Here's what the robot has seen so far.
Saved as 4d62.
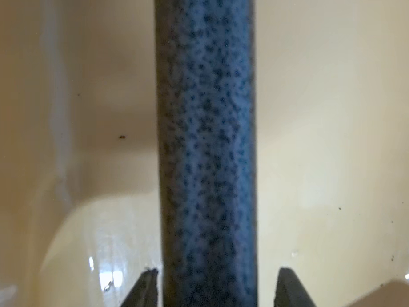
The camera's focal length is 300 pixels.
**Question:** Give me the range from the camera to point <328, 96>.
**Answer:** about 14.5 cm

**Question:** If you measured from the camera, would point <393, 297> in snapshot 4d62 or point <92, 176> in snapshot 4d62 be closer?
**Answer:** point <92, 176> in snapshot 4d62

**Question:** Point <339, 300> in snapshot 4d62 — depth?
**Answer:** about 20.2 cm

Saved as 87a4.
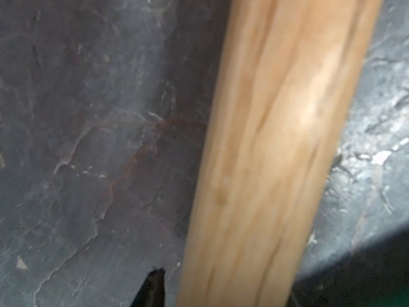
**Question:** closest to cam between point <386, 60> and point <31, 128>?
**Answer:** point <386, 60>

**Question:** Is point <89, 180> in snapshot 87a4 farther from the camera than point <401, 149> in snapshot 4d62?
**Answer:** no

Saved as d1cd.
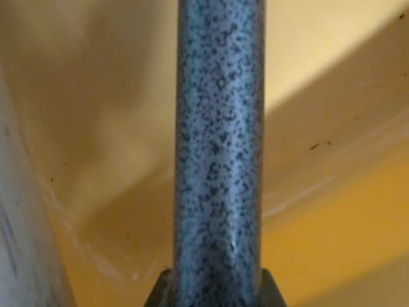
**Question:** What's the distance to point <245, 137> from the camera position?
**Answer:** about 7.3 cm

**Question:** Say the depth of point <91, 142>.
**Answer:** about 15.8 cm

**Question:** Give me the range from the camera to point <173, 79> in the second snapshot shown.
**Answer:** about 8.7 cm

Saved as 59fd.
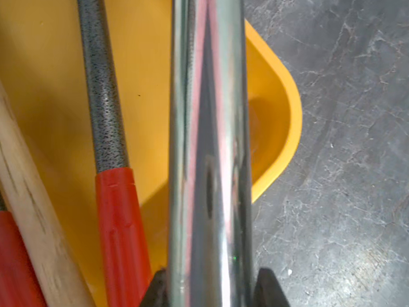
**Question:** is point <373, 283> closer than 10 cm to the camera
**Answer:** no

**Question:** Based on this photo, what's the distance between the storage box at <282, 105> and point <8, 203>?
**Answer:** about 20.2 cm

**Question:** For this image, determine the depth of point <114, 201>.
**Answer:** about 19.2 cm

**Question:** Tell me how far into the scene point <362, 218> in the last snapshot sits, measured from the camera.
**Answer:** about 26.6 cm

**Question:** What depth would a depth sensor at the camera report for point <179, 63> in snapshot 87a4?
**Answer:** about 8.5 cm

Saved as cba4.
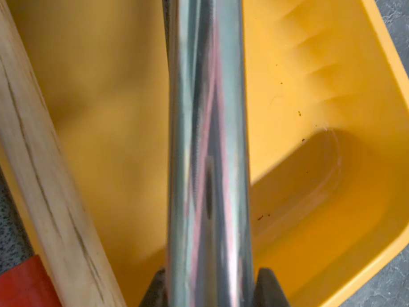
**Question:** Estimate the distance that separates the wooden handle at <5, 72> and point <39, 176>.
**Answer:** about 5.0 cm

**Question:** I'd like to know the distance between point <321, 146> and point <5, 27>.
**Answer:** about 21.3 cm

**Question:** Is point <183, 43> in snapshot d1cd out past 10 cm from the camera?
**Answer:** no

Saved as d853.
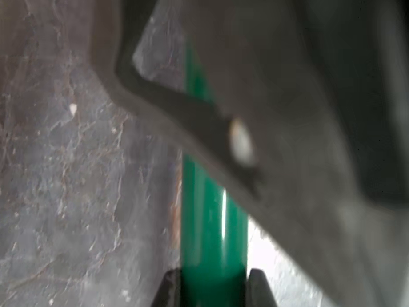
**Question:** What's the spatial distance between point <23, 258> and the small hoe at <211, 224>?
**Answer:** about 12.0 cm

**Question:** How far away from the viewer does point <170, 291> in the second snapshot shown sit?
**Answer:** about 11.9 cm

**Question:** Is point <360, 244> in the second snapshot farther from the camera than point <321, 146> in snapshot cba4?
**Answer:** no

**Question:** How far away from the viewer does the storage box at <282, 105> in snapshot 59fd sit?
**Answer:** about 21.0 cm

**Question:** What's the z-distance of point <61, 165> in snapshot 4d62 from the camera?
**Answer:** about 10.7 cm

